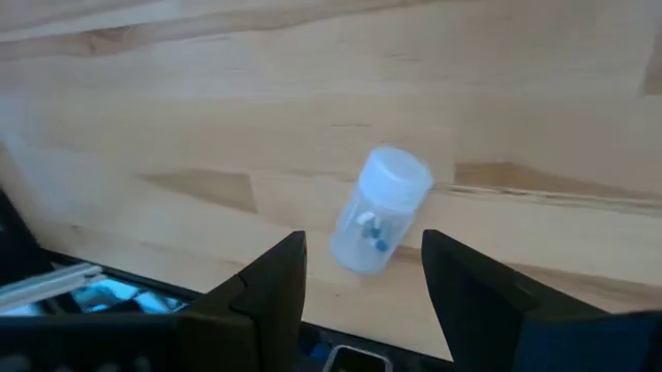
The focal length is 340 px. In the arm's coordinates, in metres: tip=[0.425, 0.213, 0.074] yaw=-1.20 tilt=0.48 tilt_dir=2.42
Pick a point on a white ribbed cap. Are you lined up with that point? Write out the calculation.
White ribbed cap: pixel (396, 177)
Going straight down, the gripper lands at: (421, 152)
Offset right in the image ≈ -0.010 m
Offset up in the image ≈ -0.013 m
Image right, in the arm's axes = (cos(yaw), sin(yaw)) = (cos(-1.20), sin(-1.20)) = (0.362, -0.932)
Image up, in the arm's axes = (-sin(yaw), cos(yaw)) = (0.932, 0.362)
Move = offset right × image right + offset up × image up = -0.010 × (0.362, -0.932) + (-0.013) × (0.932, 0.362) = (-0.016, 0.005) m
Goal = tip + move = (0.425, 0.213) + (-0.016, 0.005) = (0.409, 0.218) m
Length of the move = √((-0.016)² + 0.005²) = 0.017 m
Lined up (within 0.02 m)? 0.017 < 0.02, so yes
